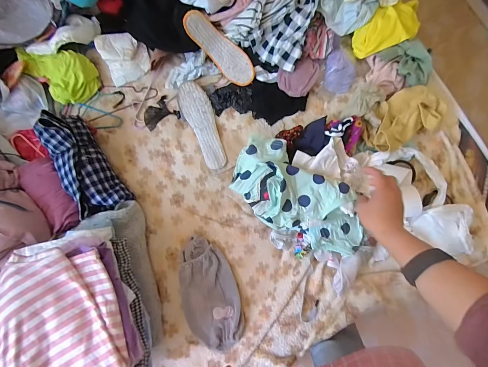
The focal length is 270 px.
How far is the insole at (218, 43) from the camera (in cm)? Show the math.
Edge pixels: (185, 14), (252, 81)
Actual size ~ 25.0 cm
Size in the image = sqrt((252 - 185)**2 + (81 - 14)**2) = 95 px
Distance from the camera = focal length * actual size / size in the image = 270 * 25.0 / 95 = 71.1 cm
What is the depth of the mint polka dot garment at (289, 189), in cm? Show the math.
Edge pixels: (238, 156), (365, 244)
Actual size ~ 34.3 cm
Size in the image = sqrt((365 - 238)**2 + (244 - 156)**2) = 155 px
Distance from the camera = focal length * actual size / size in the image = 270 * 34.3 / 155 = 59.7 cm
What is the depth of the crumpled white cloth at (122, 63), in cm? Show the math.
Edge pixels: (109, 33), (134, 81)
Actual size ~ 15.6 cm
Size in the image = sqrt((134 - 109)**2 + (81 - 33)**2) = 54 px
Distance from the camera = focal length * actual size / size in the image = 270 * 15.6 / 54 = 78.0 cm
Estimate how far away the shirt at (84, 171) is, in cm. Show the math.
Edge pixels: (45, 110), (102, 212)
Actual size ~ 29.8 cm
Size in the image = sqrt((102 - 45)**2 + (212 - 110)**2) = 117 px
Distance from the camera = focal length * actual size / size in the image = 270 * 29.8 / 117 = 68.8 cm
